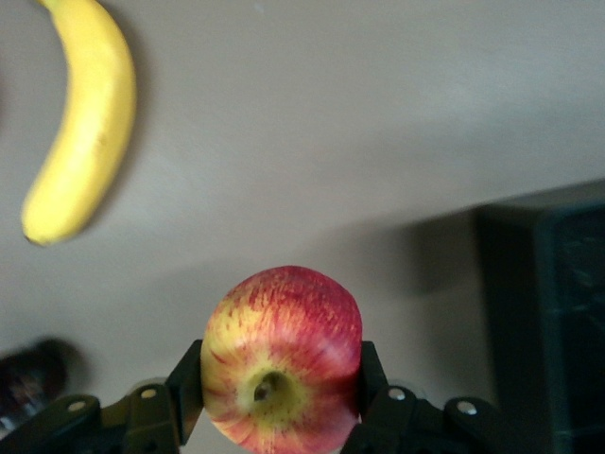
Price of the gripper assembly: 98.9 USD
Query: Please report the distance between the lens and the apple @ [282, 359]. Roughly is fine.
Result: 13 cm.
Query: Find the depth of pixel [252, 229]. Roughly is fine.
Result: About 30 cm.
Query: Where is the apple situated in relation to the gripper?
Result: The apple is between the two jaws of the gripper.
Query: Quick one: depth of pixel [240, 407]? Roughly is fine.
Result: Pixel [240, 407] sits about 13 cm away.
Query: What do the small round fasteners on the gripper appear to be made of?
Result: Shiny metal
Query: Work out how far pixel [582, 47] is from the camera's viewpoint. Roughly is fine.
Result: I'd say 27 cm.
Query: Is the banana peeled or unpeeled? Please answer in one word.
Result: Unpeeled
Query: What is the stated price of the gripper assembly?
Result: 98.9 USD
